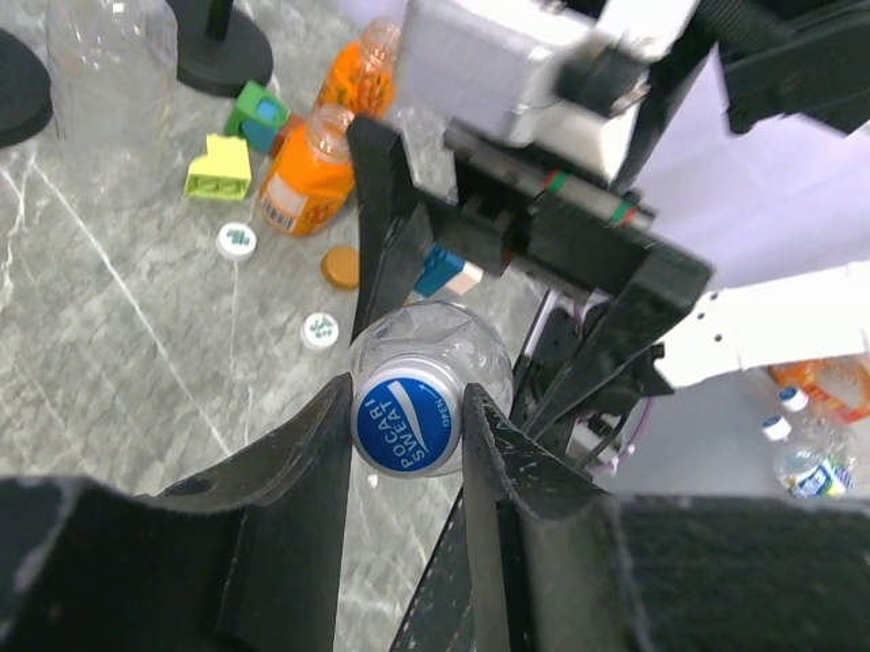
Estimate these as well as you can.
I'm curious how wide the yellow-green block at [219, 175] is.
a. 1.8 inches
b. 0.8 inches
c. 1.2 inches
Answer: a.
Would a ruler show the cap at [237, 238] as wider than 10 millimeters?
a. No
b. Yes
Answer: b.
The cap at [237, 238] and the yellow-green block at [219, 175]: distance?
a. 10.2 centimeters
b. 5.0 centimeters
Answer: b.
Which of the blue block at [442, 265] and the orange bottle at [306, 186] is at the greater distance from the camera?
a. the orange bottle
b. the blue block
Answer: b.
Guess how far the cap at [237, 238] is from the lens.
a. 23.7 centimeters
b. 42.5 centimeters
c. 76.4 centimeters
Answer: b.
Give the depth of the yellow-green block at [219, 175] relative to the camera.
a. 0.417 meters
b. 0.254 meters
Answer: a.
